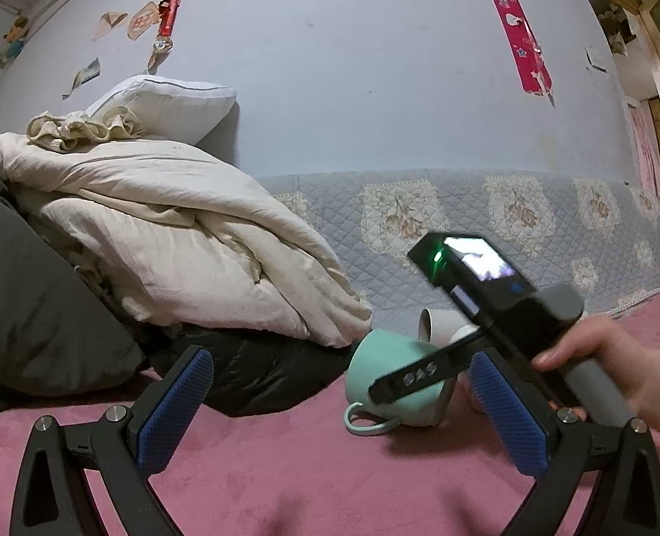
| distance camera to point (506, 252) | 58.7 centimeters |
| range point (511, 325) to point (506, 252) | 52.4 centimeters |
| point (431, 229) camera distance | 61.4 centimeters |
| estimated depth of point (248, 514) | 15.2 centimeters |
